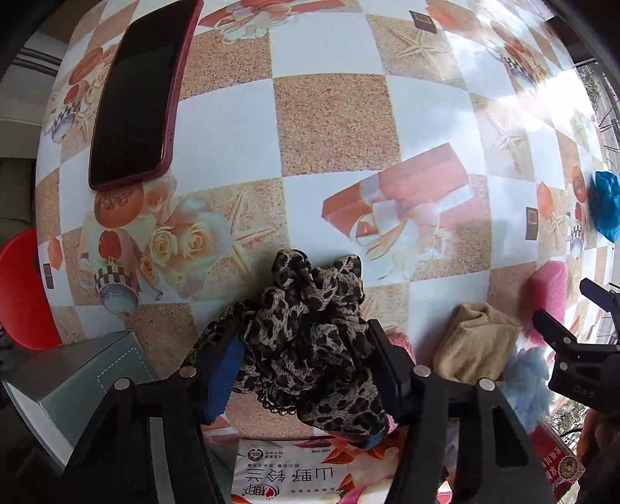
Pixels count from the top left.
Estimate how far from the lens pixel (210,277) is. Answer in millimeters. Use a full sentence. The camera is separated from pixel (210,277) by 129 mm.
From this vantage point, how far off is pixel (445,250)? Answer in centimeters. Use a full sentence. In camera coordinates, pixel (445,250) has a depth of 12.5 cm.
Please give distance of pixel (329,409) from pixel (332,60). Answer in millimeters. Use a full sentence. Taking depth into account, pixel (329,409) and pixel (332,60) are 190 mm apart.
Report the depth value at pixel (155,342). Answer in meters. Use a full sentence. Relative to the camera, pixel (155,342) sits at a depth of 0.139 m.
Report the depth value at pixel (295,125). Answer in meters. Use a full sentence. Pixel (295,125) has a depth from the camera of 0.112 m.
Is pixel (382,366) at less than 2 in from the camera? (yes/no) No
